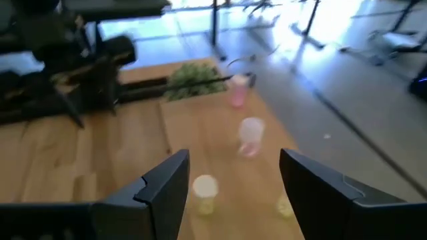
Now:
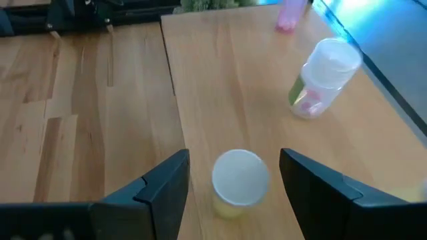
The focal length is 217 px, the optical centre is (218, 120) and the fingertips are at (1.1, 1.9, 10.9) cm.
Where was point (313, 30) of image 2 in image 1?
[254, 106]
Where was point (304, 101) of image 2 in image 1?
[244, 149]
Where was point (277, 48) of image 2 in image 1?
[232, 119]
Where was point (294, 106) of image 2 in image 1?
[240, 152]
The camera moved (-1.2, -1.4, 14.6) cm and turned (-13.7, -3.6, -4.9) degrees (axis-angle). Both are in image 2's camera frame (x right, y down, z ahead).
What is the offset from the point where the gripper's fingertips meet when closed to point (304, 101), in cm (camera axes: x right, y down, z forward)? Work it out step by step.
In image 1: (244, 149)
Lens distortion: small
Without the rotation = (244, 149) rotated by (13.7, 3.6, 4.9) degrees = (257, 100)
Disparity in x = 257 - 304 = -47 px
Pixels from centre = 257 - 218 = 39 px
Depth = (focal length * move right - pixels from centre * move ahead) / disparity = (217 * (-1.2) - 39 * 14.6) / (-47) = (-260.4 - 569.4) / (-47) = -829.8 / (-47) = 17.7 cm
Right of the camera = (x - centre x) * depth / focal length = (304 - 218) * 17.7 / 217 = 7.0 cm
Down from the camera = (y - centre y) * depth / focal length = (101 - 120) * 17.7 / 217 = -1.5 cm
Offset = (right, down, depth) - fingertips = (7.0, -1.5, 17.7) - (1.1, 1.9, 10.9) = (5.9, -3.4, 6.8) cm
Would the fingertips close on that exact spot? no
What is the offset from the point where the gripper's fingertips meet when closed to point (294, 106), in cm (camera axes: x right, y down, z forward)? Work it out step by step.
In image 1: (240, 152)
Lens distortion: small
Without the rotation = (240, 152) rotated by (13.7, 3.6, 4.9) degrees = (253, 102)
Disparity in x = 253 - 294 = -41 px
Pixels from centre = 253 - 218 = 35 px
Depth = (focal length * move right - pixels from centre * move ahead) / disparity = (217 * (-1.2) - 35 * 14.6) / (-41) = (-260.4 - 511) / (-41) = -771.4 / (-41) = 18.8 cm
Right of the camera = (x - centre x) * depth / focal length = (294 - 218) * 18.8 / 217 = 6.6 cm
Down from the camera = (y - centre y) * depth / focal length = (106 - 120) * 18.8 / 217 = -1.2 cm
Offset = (right, down, depth) - fingertips = (6.6, -1.2, 18.8) - (1.1, 1.9, 10.9) = (5.5, -3.1, 7.9) cm
Would the fingertips close on that exact spot? no
